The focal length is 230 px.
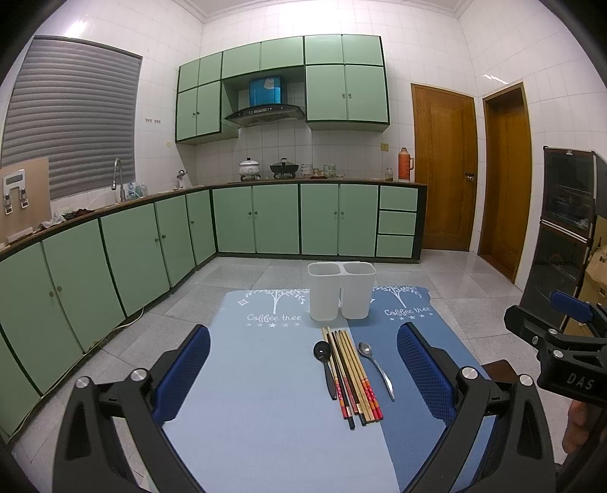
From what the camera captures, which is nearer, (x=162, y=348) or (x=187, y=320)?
(x=162, y=348)

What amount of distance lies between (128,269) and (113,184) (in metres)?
0.66

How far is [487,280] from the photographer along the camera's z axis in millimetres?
1711

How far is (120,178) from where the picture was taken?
1412 millimetres

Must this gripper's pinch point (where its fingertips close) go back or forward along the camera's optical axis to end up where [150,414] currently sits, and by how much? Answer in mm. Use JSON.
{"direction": "back", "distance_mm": 84}

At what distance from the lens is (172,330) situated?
122.5 centimetres

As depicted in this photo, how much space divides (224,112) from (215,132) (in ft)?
0.89

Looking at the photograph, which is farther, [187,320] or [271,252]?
[271,252]

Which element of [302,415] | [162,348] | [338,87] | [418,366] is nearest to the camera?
[418,366]

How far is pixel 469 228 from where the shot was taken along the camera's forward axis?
240.1cm

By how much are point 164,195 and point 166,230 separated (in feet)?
0.92

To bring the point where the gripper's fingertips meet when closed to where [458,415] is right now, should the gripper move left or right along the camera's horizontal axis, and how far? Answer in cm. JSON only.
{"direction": "right", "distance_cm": 4.7}

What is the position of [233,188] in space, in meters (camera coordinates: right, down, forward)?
(-0.686, -0.689, 2.176)

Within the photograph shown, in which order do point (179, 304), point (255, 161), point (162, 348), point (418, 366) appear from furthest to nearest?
point (255, 161) → point (179, 304) → point (162, 348) → point (418, 366)

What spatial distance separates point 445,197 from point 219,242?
8.742ft

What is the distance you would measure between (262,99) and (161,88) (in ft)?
3.92

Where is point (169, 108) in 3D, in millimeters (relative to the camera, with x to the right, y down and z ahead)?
(-1517, -1702, 1923)

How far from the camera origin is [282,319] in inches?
21.23

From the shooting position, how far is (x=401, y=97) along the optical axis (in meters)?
2.01

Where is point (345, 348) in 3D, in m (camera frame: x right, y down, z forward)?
(0.084, 0.182, 0.437)

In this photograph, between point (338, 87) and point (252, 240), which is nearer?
point (338, 87)

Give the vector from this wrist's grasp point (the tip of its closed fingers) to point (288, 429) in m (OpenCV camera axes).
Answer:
(-0.020, 0.216, 0.141)

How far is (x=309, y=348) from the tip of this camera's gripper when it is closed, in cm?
34.9

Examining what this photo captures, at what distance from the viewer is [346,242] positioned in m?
2.18

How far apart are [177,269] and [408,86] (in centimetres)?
307.6

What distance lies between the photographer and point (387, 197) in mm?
1962

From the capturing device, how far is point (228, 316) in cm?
54.6
